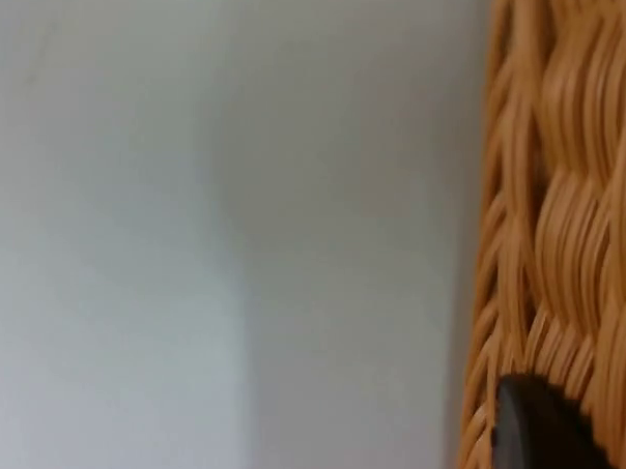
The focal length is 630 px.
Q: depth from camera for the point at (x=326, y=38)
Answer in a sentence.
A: The picture puts the point at (x=326, y=38) at a depth of 14.6 cm.
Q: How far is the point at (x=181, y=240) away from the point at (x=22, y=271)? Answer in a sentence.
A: In the real scene, the point at (x=181, y=240) and the point at (x=22, y=271) are separated by 3.5 cm, point to point.
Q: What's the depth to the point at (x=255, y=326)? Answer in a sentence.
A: From the look of it, the point at (x=255, y=326) is 16.0 cm from the camera.
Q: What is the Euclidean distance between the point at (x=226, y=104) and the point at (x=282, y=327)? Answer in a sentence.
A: The estimated distance from the point at (x=282, y=327) to the point at (x=226, y=104) is 5.7 cm.
